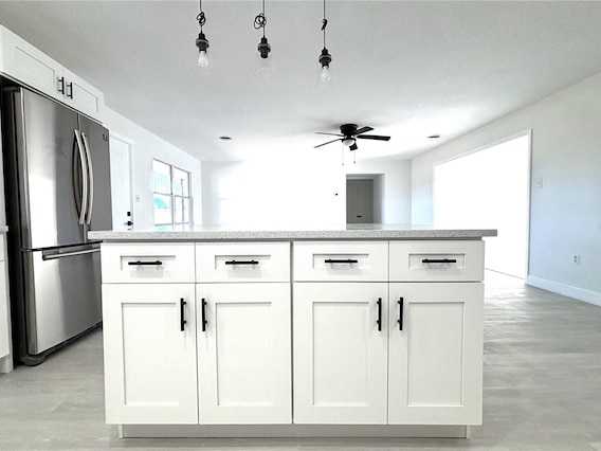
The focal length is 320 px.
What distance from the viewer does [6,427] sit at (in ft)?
4.90

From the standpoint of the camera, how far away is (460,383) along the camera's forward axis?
4.37 feet

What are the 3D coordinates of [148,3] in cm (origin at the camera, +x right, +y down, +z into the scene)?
(-102, -148, 212)

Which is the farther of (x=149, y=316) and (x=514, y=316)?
(x=514, y=316)

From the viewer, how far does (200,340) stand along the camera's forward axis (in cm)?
132

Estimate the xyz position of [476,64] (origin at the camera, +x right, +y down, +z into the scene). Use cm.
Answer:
(169, -155, 308)

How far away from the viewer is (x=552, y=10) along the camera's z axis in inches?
90.1

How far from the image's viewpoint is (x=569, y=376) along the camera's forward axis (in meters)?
1.97

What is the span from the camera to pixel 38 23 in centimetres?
229

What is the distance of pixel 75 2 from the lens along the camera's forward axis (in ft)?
6.84

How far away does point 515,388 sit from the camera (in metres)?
1.84

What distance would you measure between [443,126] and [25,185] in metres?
5.47

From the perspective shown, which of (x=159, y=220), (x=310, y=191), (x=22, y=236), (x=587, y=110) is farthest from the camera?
(x=310, y=191)

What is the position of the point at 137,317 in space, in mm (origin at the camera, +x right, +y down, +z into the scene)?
(-681, 381, 1318)

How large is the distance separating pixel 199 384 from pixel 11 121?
2.06 metres

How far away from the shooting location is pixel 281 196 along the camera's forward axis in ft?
27.8

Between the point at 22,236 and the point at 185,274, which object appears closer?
the point at 185,274

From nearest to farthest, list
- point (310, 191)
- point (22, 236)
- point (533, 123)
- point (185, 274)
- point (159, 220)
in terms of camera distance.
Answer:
point (185, 274) → point (22, 236) → point (533, 123) → point (159, 220) → point (310, 191)

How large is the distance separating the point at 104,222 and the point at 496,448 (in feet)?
10.1

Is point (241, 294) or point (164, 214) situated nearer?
point (241, 294)

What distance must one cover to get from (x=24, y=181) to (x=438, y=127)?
547 centimetres

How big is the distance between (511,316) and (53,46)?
15.6 ft

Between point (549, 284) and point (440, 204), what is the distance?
342cm
